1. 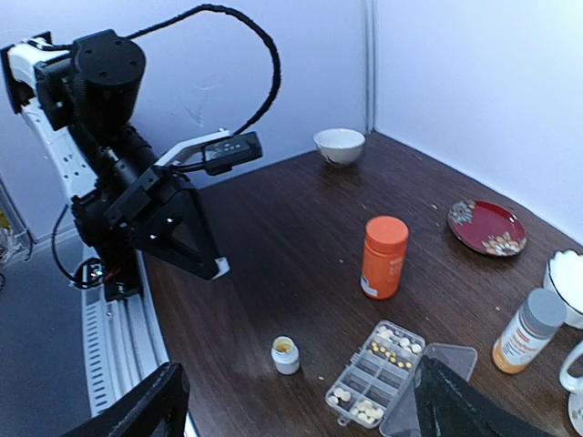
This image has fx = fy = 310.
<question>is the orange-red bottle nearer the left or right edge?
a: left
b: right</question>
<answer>b</answer>
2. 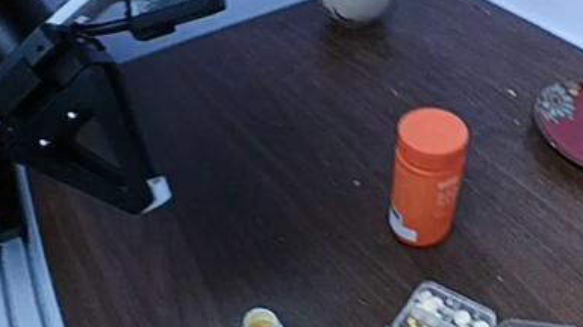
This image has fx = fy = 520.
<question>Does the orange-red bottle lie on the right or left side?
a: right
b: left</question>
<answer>a</answer>
